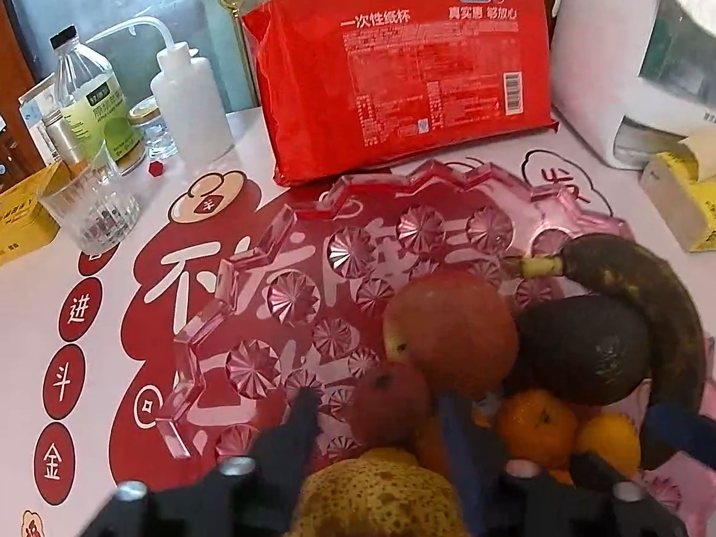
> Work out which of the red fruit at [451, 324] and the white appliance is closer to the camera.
the red fruit
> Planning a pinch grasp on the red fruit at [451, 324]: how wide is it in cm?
approximately 6.6 centimeters
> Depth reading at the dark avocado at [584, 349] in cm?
approximately 15.0 centimeters
